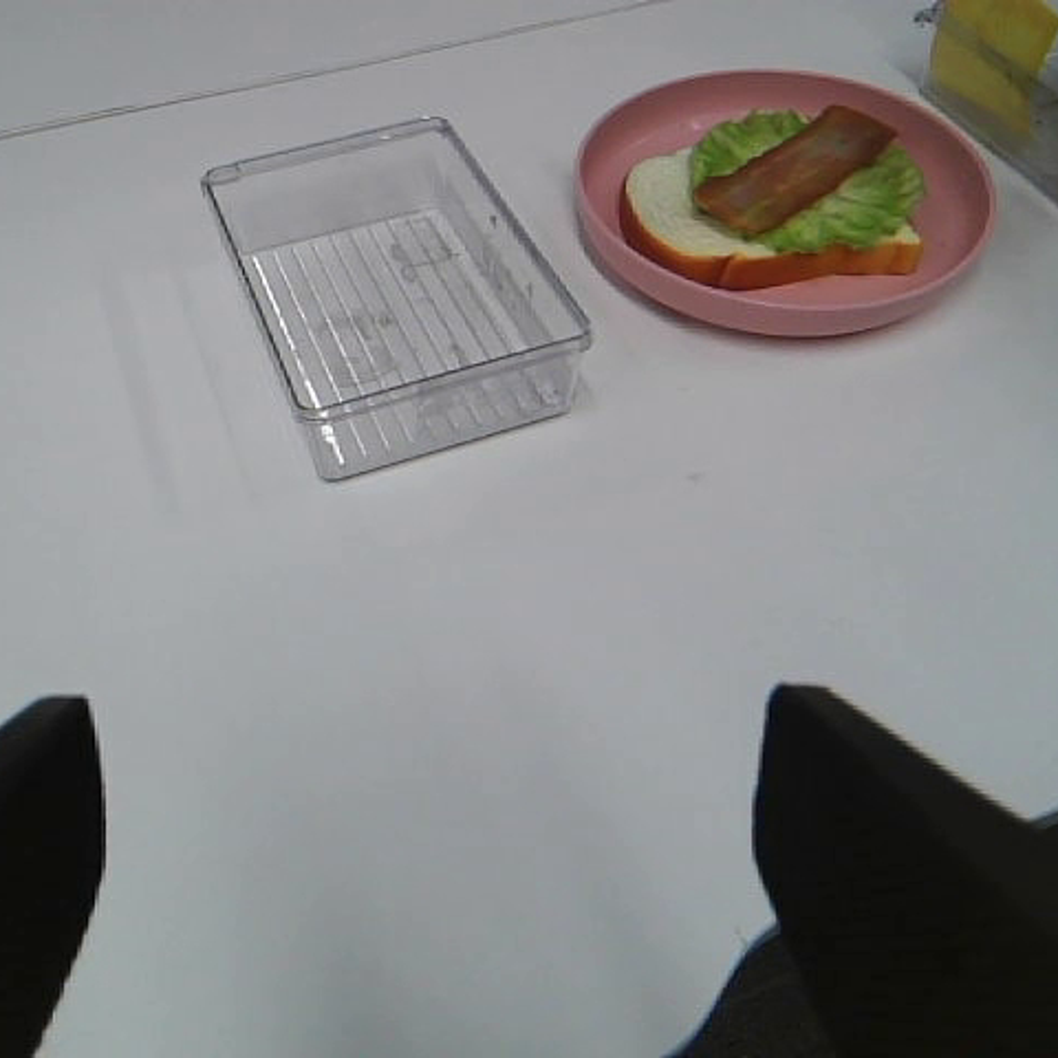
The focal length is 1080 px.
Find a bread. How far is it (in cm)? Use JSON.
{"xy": [662, 221], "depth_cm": 55.4}
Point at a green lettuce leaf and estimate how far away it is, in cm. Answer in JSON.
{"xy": [873, 203], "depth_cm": 54.9}
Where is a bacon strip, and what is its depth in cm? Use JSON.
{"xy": [843, 142], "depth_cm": 57.4}
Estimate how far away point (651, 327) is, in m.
0.537
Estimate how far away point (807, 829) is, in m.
0.107
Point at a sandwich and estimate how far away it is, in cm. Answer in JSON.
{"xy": [785, 197], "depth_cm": 55.0}
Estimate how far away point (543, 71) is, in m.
0.699
